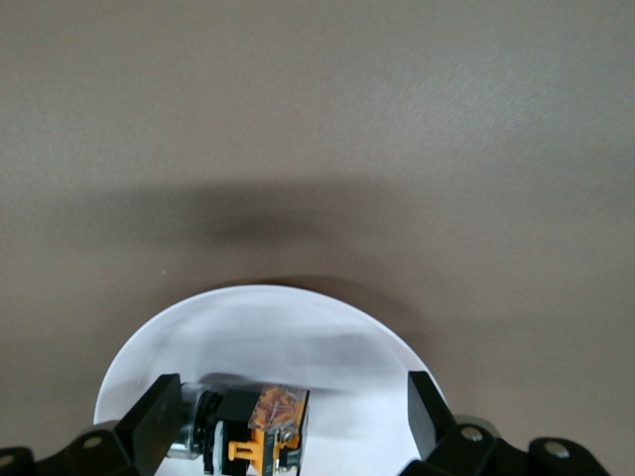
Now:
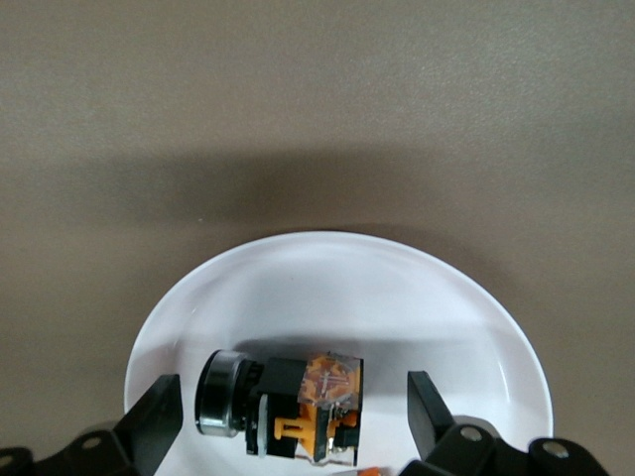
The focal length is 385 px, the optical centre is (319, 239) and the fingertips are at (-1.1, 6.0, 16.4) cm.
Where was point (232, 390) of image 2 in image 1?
[194, 417]
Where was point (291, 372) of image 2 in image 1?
[246, 402]
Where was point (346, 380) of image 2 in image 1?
[292, 408]
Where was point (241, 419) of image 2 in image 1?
[200, 443]
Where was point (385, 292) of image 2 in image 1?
[325, 336]
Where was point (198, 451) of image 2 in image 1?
[162, 473]
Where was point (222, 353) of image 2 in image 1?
[187, 385]
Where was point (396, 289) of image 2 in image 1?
[334, 335]
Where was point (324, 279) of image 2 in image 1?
[274, 322]
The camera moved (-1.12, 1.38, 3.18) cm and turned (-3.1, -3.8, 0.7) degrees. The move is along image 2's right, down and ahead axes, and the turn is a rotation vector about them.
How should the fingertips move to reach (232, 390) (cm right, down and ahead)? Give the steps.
In image 1: (194, 417)
Lens distortion: small
Corrected for the turn = (194, 417) rotated by (3.1, 3.8, -0.7) degrees = (226, 391)
Parallax in x = 226 - 232 = -6 px, too small to triangulate
Depth: about 15.2 cm
Right of the camera = (x - centre x) * depth / focal length = (232 - 319) * 15.2 / 385 = -3.4 cm
Down from the camera = (y - centre y) * depth / focal length = (390 - 239) * 15.2 / 385 = 6.0 cm
From the fingertips = (right, down, depth) - fingertips = (-3.4, 6.0, 15.2) - (-1.1, 6.0, 16.4) = (-2.3, 0.0, -1.2) cm
Between the fingers? maybe
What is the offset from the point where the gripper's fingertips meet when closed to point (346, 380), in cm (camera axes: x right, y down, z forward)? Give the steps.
In image 1: (292, 408)
Lens distortion: small
Corrected for the turn = (292, 408) rotated by (3.1, 3.8, -0.7) degrees = (320, 384)
Parallax in x = 320 - 346 = -26 px
Pixels from centre = 320 - 319 = 1 px
Depth = (focal length * move right - pixels from centre * move ahead) / parallax = (385 * (-1.12) - 1 * 3.18) / (-26) = (-431.2 - 3.18) / (-26) = -434.38 / (-26) = 16.7 cm
Right of the camera = (x - centre x) * depth / focal length = (346 - 319) * 16.7 / 385 = 1.2 cm
Down from the camera = (y - centre y) * depth / focal length = (380 - 239) * 16.7 / 385 = 6.1 cm
From the fingertips = (right, down, depth) - fingertips = (1.2, 6.1, 16.7) - (-1.1, 6.0, 16.4) = (2.3, 0.1, 0.3) cm
Between the fingers? maybe
